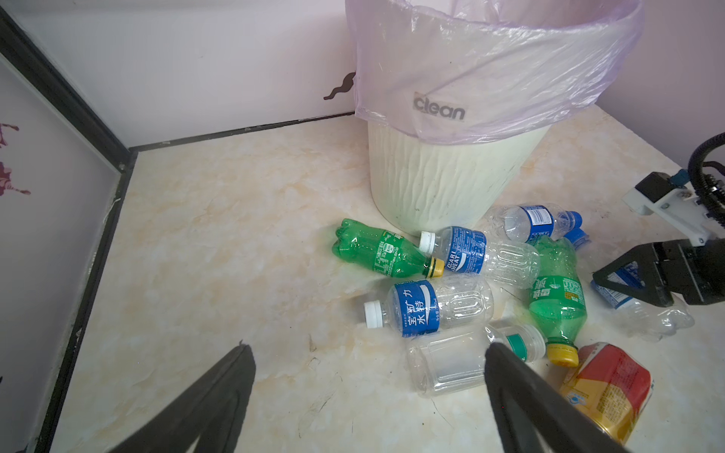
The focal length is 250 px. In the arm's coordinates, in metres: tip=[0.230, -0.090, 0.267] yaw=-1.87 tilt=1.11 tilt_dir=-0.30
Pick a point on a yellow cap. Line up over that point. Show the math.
Yellow cap: pixel (562, 354)
Going straight down, the gripper lands at: (366, 402)
Offset right in the picture ≈ 0.232 m
Offset up in the picture ≈ 0.039 m
Picture right, in the arm's axes = (cos(yaw), sin(yaw)) = (cos(-1.87), sin(-1.87)) = (-0.295, -0.956)
Picture up, in the arm's axes = (-sin(yaw), cos(yaw)) = (0.956, -0.295)
Move = offset right × picture right + offset up × picture up = 0.232 × (-0.295, -0.956) + 0.039 × (0.956, -0.295) = (-0.031, -0.233) m
Goal = tip + move = (0.230, -0.090) + (-0.031, -0.233) = (0.199, -0.323) m
Distance to move = √((-0.031)² + (-0.233)²) = 0.235 m
Lined up before moving (within 0.02 m)? 0.235 ≥ 0.02, so no
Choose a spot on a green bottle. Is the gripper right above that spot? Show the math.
Green bottle: pixel (374, 247)
Going straight down, the gripper lands at: (366, 402)
Offset right in the picture ≈ 0.012 m
Offset up in the picture ≈ 0.164 m
Picture right, in the arm's axes = (cos(yaw), sin(yaw)) = (cos(-1.87), sin(-1.87)) = (-0.295, -0.956)
Picture up, in the arm's axes = (-sin(yaw), cos(yaw)) = (0.956, -0.295)
Move = offset right × picture right + offset up × picture up = 0.012 × (-0.295, -0.956) + 0.164 × (0.956, -0.295) = (0.153, -0.060) m
Goal = tip + move = (0.230, -0.090) + (0.153, -0.060) = (0.383, -0.150) m
Distance to move = √(0.153² + (-0.060)²) = 0.164 m
Lined up (within 0.02 m)? 0.164 ≥ 0.02, so no
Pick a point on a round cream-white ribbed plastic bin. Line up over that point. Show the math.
Round cream-white ribbed plastic bin: pixel (436, 186)
Going straight down, the gripper lands at: (366, 402)
Offset right in the picture ≈ 0.091 m
Offset up in the picture ≈ 0.203 m
Picture right, in the arm's axes = (cos(yaw), sin(yaw)) = (cos(-1.87), sin(-1.87)) = (-0.295, -0.956)
Picture up, in the arm's axes = (-sin(yaw), cos(yaw)) = (0.956, -0.295)
Move = offset right × picture right + offset up × picture up = 0.091 × (-0.295, -0.956) + 0.203 × (0.956, -0.295) = (0.167, -0.147) m
Goal = tip + move = (0.230, -0.090) + (0.167, -0.147) = (0.397, -0.237) m
Distance to move = √(0.167² + (-0.147)²) = 0.222 m
Lined up before moving (within 0.02 m)? 0.222 ≥ 0.02, so no
